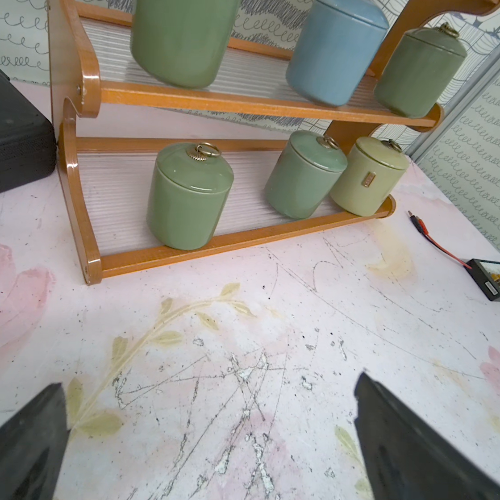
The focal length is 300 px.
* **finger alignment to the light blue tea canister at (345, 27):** Right: 0.12 metres and up: 0.12 metres.
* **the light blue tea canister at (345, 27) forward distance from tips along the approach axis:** 0.25 metres.
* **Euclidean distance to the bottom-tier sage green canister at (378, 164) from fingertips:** 0.41 metres.
